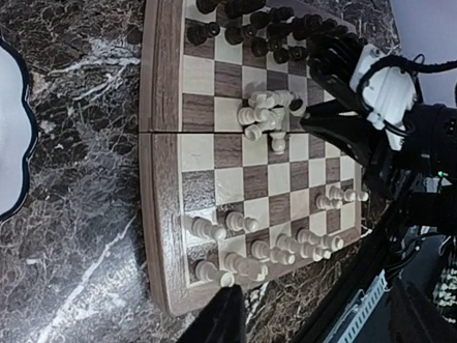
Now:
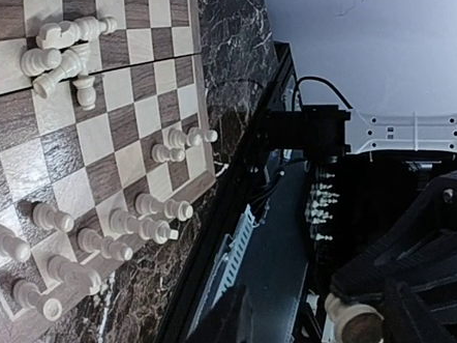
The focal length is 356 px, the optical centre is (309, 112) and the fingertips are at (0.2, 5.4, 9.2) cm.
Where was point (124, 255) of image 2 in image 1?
[288, 260]
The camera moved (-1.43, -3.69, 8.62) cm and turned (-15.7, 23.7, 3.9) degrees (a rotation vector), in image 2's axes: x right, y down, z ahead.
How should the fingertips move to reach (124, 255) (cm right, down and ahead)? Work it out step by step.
Match in image 1: (288, 260)
Lens distortion: too large to triangulate
Estimated depth ≈ 18.3 cm
Right of the camera ≈ -11.2 cm
Down from the camera ≈ 8.6 cm
Offset = (right, down, depth) - fingertips = (-11.2, 8.6, 18.3) - (0.2, 5.4, 9.2) = (-11.4, 3.2, 9.1) cm
Is that point where the fingertips would close? no
